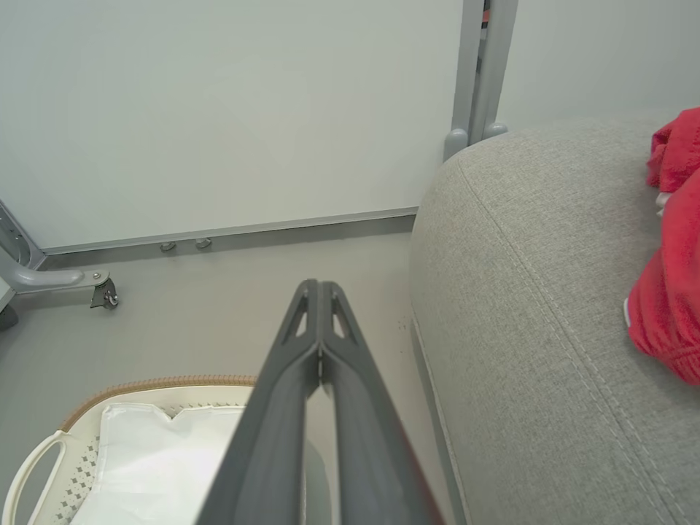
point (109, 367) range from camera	61.2 cm
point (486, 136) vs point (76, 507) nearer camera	point (76, 507)
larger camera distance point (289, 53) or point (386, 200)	point (386, 200)
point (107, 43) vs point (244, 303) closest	point (107, 43)
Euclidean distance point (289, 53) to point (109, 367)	63.7 cm
